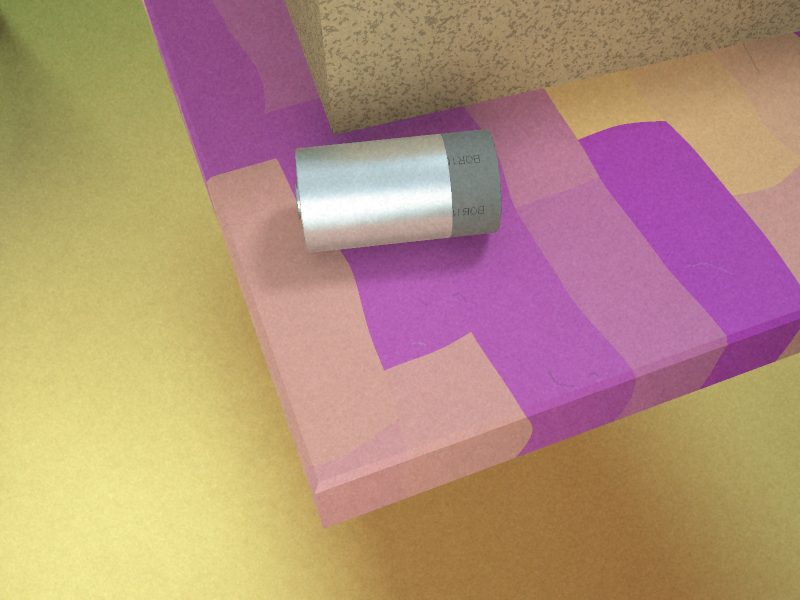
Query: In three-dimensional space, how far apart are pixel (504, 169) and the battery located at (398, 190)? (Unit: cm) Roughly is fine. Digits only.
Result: 6
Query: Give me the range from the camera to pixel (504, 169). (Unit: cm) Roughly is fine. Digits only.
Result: 31
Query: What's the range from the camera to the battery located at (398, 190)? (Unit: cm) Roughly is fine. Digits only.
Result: 26
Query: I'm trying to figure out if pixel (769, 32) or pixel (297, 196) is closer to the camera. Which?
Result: pixel (297, 196)
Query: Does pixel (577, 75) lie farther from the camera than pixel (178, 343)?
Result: nope
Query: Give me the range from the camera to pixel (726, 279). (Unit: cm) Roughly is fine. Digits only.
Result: 28
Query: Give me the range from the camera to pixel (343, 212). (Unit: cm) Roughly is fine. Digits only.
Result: 26
